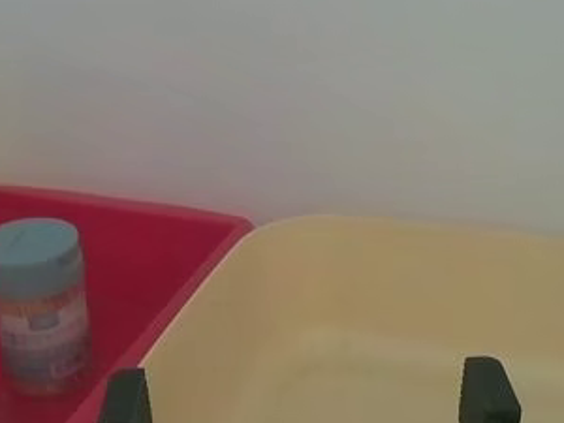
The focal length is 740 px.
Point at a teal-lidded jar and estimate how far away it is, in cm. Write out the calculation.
Position in the image: (29, 260)
Edge pixels: (22, 221), (53, 393)
Size in pixels = √((53 − 22)² + (393 − 221)²) = 175 px
Real size ≈ 8.8 cm
Depth = focal length × real size ÷ size in pixels = 740 × 8.8 ÷ 175 = 37.2 cm
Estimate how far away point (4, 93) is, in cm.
48.1
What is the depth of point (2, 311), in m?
0.351
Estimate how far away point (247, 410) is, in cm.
36.8
